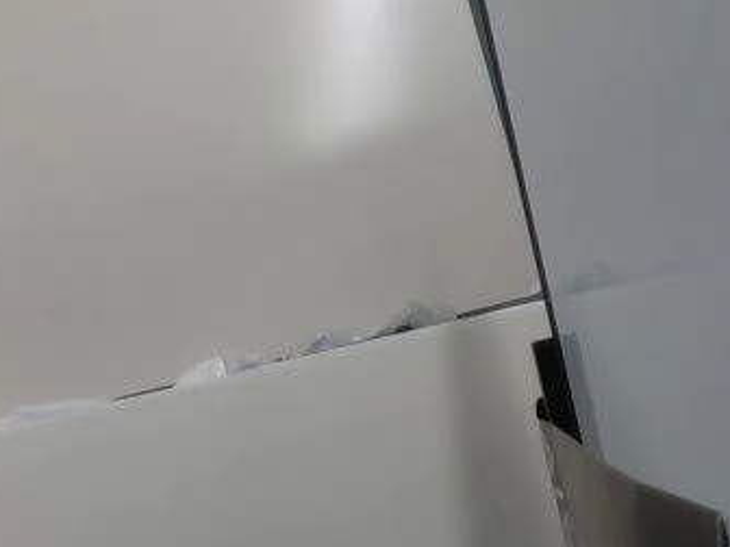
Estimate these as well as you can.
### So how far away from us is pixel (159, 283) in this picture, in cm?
128.6

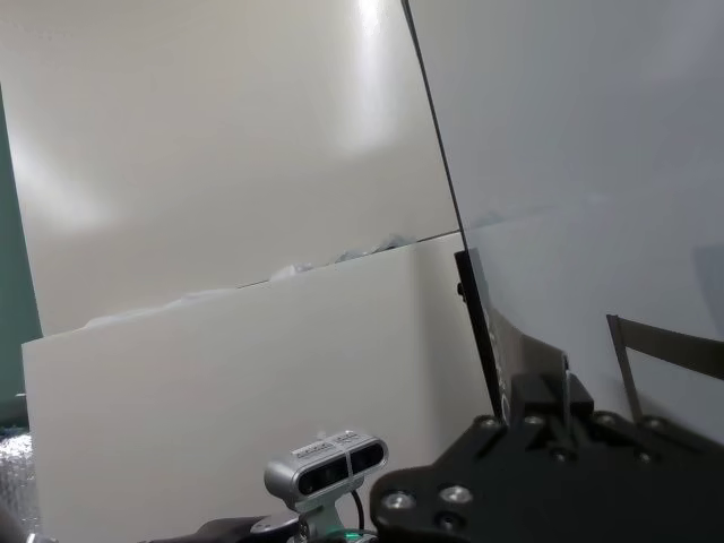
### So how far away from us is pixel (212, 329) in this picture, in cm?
110.8

